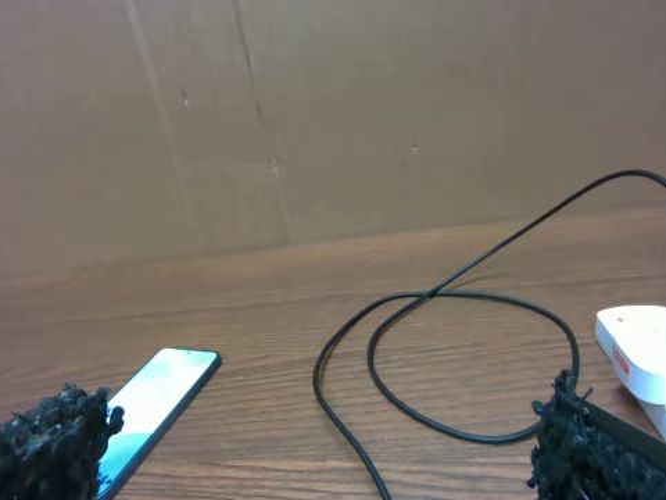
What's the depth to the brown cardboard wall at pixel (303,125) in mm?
approx. 599 millimetres
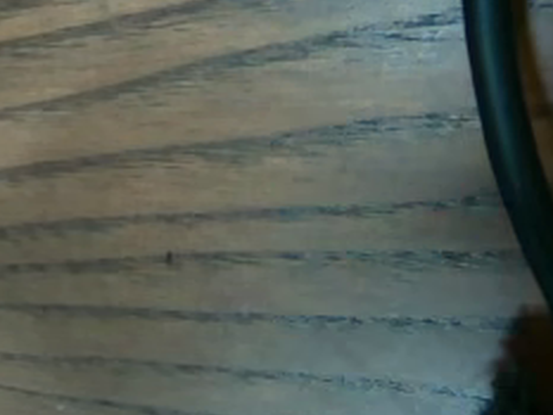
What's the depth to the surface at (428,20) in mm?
approx. 93 millimetres
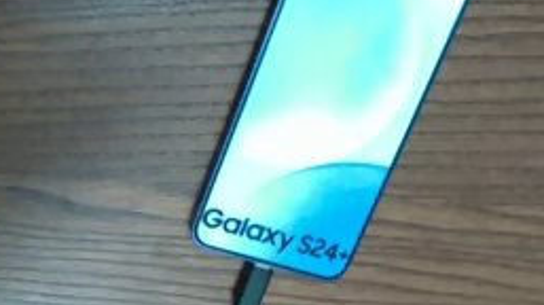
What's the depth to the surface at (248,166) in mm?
approx. 297 millimetres
